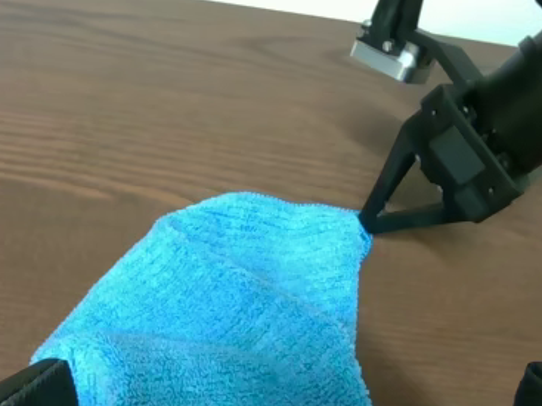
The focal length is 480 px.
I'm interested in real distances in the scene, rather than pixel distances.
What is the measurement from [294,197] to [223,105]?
0.403ft

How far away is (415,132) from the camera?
10.04 inches

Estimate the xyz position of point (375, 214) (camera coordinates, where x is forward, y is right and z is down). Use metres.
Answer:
(0.301, 0.067, 0.008)

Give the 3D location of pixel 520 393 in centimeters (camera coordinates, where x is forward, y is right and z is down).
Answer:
(9.2, 5.0, 3.8)

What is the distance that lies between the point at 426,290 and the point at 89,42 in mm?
386

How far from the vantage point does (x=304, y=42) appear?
52.1 cm

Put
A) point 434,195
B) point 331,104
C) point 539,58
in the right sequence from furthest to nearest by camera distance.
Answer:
point 331,104
point 434,195
point 539,58

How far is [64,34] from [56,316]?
1.072ft

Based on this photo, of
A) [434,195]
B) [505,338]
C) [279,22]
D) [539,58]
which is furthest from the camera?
[279,22]

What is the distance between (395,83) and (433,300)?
264mm

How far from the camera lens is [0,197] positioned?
31.1 centimetres

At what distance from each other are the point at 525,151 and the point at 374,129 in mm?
186

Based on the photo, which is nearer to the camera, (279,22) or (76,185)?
(76,185)

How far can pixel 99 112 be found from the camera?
15.27 inches

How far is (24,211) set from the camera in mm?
304

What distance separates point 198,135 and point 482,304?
23.8cm

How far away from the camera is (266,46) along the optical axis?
1.658ft

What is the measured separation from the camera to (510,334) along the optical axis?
0.271m

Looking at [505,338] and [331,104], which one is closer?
[505,338]

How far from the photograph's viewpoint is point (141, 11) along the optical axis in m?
0.534

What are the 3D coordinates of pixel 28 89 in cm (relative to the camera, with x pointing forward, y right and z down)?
(40.2, -19.7, -9.3)

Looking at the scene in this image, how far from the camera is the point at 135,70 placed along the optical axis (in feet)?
1.448
